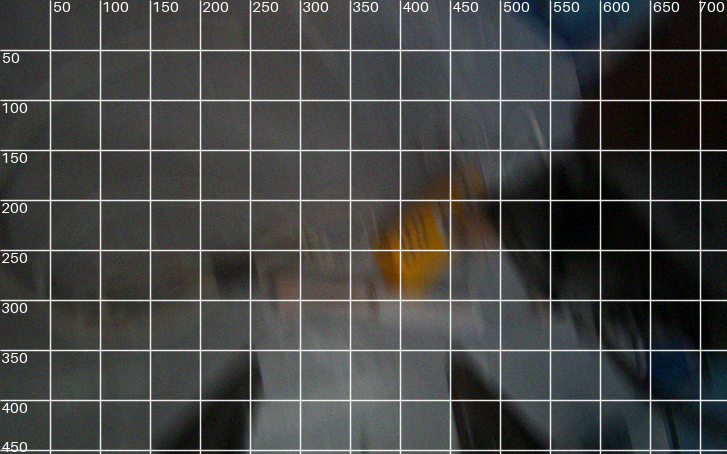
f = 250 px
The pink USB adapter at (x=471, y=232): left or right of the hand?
right
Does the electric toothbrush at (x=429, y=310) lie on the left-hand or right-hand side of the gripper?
right
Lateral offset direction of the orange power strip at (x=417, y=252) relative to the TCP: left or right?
right
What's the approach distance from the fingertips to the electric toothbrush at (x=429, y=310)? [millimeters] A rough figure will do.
119
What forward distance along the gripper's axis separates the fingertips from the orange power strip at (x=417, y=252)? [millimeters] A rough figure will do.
140
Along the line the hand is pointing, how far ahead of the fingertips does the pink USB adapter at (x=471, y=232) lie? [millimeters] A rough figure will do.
145
